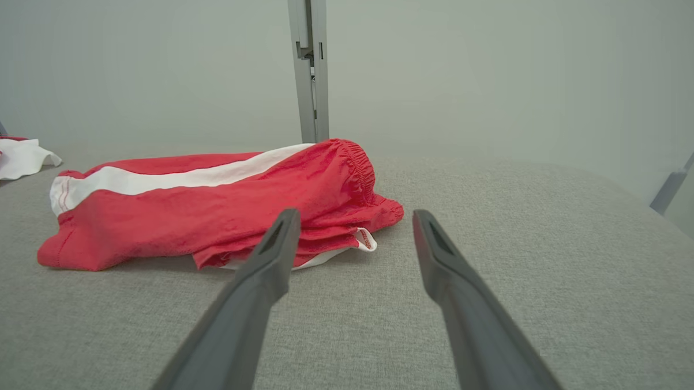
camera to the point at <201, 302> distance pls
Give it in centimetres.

21.6 centimetres

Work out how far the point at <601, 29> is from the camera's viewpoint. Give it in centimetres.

57.7 centimetres

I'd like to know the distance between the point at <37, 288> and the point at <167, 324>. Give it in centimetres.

13.3 centimetres

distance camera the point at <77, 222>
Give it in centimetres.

26.3 centimetres

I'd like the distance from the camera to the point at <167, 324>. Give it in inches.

8.0 inches

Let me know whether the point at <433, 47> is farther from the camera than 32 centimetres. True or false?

true

